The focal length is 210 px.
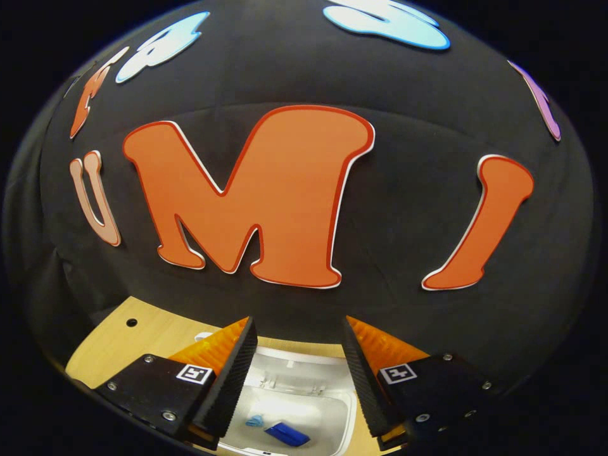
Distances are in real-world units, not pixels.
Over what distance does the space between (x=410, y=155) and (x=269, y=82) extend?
0.172 meters

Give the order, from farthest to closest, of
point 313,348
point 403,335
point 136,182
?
point 313,348 → point 403,335 → point 136,182

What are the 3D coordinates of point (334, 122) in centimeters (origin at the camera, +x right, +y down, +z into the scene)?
(3.1, -11.9, 17.5)

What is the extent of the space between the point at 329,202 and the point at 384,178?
69mm

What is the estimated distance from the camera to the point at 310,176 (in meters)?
0.209

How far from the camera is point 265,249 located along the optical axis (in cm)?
27.3

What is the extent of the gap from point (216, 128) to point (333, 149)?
0.132 meters

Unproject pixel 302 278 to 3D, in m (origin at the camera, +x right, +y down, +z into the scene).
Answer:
(-0.002, 0.087, 0.300)

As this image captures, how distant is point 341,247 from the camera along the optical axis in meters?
0.261

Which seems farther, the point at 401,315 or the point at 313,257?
the point at 401,315

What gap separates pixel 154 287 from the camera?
1.468 ft

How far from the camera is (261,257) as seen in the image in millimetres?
282

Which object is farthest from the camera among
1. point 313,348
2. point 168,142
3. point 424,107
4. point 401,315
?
point 313,348

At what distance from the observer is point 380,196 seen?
216 mm

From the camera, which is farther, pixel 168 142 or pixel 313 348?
pixel 313 348

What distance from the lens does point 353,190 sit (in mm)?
217

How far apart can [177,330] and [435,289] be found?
2.455 ft

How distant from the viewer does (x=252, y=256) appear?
11.23 inches

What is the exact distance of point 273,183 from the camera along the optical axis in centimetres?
21.7

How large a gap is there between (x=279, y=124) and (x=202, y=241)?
214 mm

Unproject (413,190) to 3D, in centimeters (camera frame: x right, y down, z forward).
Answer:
(12.6, -4.9, 20.7)

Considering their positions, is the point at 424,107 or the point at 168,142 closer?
the point at 424,107

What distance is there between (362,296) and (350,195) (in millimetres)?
208
